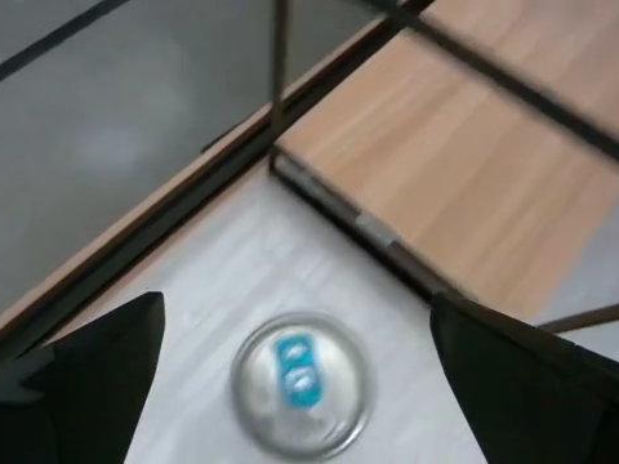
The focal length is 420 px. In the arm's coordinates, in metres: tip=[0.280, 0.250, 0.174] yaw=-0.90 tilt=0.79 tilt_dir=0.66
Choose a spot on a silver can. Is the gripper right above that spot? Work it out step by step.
Silver can: pixel (301, 379)
Where the gripper would land: (269, 381)
Offset right in the picture: about 0.020 m
Offset up in the picture: about 0.002 m
Picture right, in the arm's axes = (cos(yaw), sin(yaw)) = (cos(-0.90), sin(-0.90)) = (0.622, -0.783)
Picture up, in the arm's axes = (-sin(yaw), cos(yaw)) = (0.783, 0.622)
Move = offset right * picture right + offset up * picture up = 0.020 * (0.622, -0.783) + 0.002 * (0.783, 0.622) = (0.014, -0.014) m
Goal = tip + move = (0.280, 0.250) + (0.014, -0.014) = (0.294, 0.236) m
Length of the move = sqrt(0.014^2 + (-0.014)^2) = 0.01980 m
Lined up (within 0.02 m)? 0.01980 < 0.02, so yes
